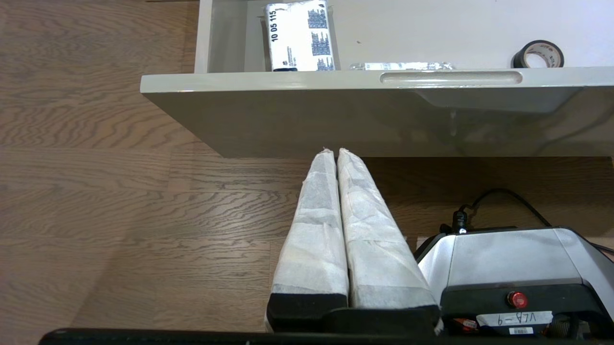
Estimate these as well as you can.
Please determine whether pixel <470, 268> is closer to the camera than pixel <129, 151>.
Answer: yes
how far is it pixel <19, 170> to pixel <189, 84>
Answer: approximately 99.1cm
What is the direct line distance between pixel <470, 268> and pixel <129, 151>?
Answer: approximately 92.1cm
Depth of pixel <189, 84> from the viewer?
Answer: approximately 28.0cm
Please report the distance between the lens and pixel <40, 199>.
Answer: approximately 89.7cm
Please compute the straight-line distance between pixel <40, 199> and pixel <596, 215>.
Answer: approximately 153.1cm
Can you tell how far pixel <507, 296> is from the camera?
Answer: approximately 54.9cm
